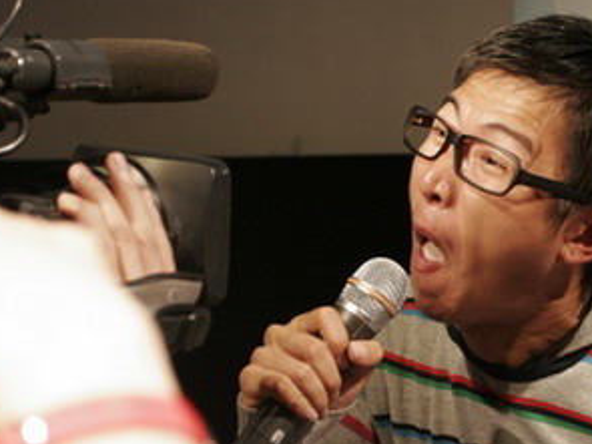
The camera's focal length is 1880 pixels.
**The microphone windscreen located at column 157, row 71: how wide?
A: 4 centimetres
B: 7 centimetres**
A: 4 centimetres

**Distance from the microphone windscreen located at column 157, row 71 to the man's black-framed glasses located at column 476, row 157?
A: 51 centimetres
B: 11 centimetres
C: 24 centimetres**
A: 51 centimetres

**how long the man's black-framed glasses located at column 476, row 157 is?
A: 7 centimetres
B: 11 centimetres
C: 5 centimetres
D: 17 centimetres**
D: 17 centimetres

